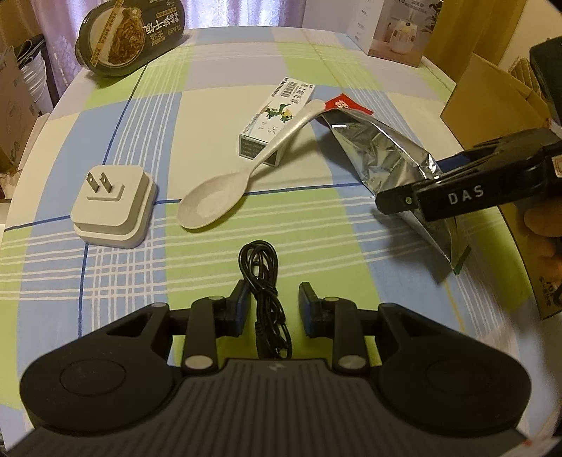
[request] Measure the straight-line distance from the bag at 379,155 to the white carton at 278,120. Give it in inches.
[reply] 3.7 in
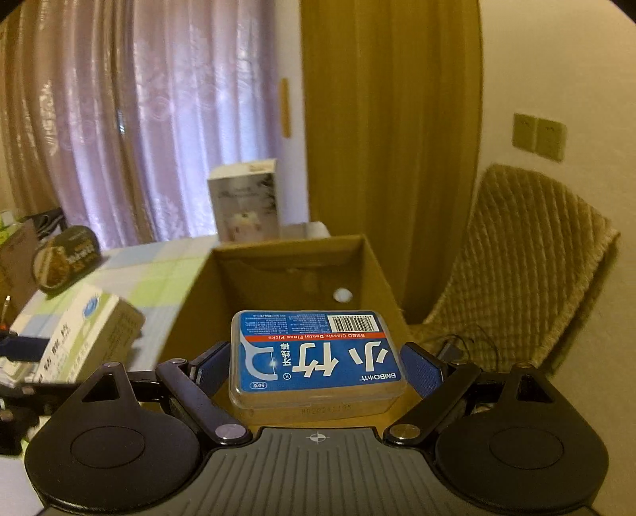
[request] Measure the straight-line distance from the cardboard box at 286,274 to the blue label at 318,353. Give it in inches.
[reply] 12.0 in
